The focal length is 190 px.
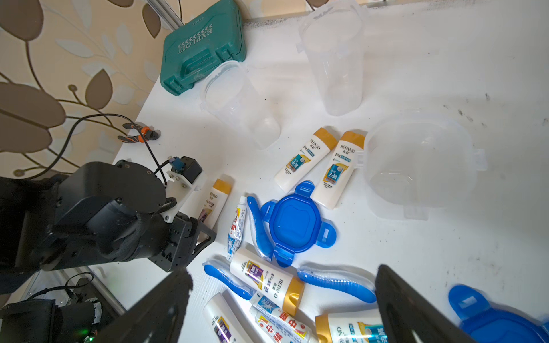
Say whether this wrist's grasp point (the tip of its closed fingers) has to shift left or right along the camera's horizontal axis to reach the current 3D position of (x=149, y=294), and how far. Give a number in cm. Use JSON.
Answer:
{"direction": "left", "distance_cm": 5.0}

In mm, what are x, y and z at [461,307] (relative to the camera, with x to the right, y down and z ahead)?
(203, 146, 213)

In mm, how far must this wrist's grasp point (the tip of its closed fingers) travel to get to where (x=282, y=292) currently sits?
209

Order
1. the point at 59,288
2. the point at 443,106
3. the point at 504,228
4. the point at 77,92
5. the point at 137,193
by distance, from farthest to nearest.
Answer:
the point at 77,92, the point at 59,288, the point at 443,106, the point at 504,228, the point at 137,193

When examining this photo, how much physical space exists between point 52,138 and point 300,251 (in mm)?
694

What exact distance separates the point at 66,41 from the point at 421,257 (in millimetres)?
872

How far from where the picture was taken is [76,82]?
524 mm

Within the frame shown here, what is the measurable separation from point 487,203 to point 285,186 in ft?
0.865

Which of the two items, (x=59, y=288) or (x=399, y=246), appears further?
(x=59, y=288)

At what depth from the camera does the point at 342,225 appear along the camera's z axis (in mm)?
290

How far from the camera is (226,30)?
473mm

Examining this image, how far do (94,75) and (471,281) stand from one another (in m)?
0.902

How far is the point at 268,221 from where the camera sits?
0.330 m

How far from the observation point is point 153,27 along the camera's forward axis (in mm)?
650

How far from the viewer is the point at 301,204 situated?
1.046 ft

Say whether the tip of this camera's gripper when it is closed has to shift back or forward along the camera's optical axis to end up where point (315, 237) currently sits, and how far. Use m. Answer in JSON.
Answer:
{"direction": "forward", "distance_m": 0.198}

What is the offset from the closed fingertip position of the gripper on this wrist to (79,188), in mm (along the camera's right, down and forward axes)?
(-175, -33, 72)

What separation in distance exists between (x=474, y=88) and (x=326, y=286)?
344mm

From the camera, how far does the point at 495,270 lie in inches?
8.54

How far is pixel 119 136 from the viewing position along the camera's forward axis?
1.885ft

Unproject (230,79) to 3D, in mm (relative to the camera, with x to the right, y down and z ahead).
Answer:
(-72, -120, 280)

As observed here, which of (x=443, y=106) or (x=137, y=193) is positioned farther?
(x=443, y=106)

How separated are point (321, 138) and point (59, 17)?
70.2cm

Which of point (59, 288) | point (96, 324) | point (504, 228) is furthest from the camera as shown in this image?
point (59, 288)

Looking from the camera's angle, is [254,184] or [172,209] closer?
[172,209]

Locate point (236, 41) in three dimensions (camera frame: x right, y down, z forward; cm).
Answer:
(-10.2, -28.4, 46.3)

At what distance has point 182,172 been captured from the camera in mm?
326
